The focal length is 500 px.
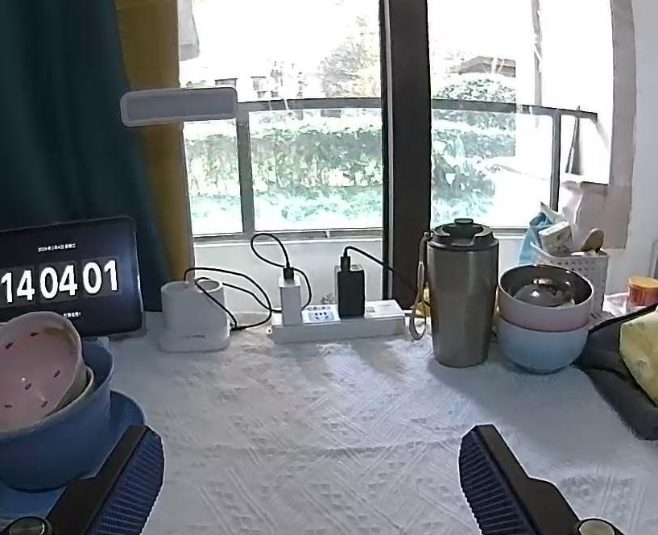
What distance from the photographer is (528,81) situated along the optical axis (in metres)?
2.095

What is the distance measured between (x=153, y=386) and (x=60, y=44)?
1.667 ft

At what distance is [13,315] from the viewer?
0.601 meters

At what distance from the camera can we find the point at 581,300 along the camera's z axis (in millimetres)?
533

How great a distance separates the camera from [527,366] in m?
0.536

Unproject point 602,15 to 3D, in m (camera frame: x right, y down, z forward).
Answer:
(1.335, -1.240, 1.916)

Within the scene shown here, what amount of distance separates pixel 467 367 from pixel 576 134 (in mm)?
2114

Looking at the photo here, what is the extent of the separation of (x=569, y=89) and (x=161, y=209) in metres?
2.125

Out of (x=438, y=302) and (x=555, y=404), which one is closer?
(x=555, y=404)

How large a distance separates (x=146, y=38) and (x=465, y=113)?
1.852 metres

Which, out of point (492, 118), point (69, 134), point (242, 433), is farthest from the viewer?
point (492, 118)

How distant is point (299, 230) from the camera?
229.9 centimetres

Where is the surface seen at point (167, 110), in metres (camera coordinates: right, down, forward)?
(-0.204, -0.202, 0.588)

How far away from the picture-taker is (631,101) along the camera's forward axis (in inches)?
78.31

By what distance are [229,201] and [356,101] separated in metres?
0.731

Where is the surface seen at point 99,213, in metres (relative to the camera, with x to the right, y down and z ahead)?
(-0.342, -0.084, 0.683)

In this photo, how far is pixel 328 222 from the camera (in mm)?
2295

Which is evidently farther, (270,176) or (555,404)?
(270,176)

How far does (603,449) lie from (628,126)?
2207mm

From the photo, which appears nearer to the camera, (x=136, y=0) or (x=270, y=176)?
(x=136, y=0)

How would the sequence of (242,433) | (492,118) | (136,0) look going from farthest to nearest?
(492,118) → (136,0) → (242,433)

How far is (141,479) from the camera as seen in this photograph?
0.098 metres

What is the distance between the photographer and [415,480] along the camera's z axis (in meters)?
0.385
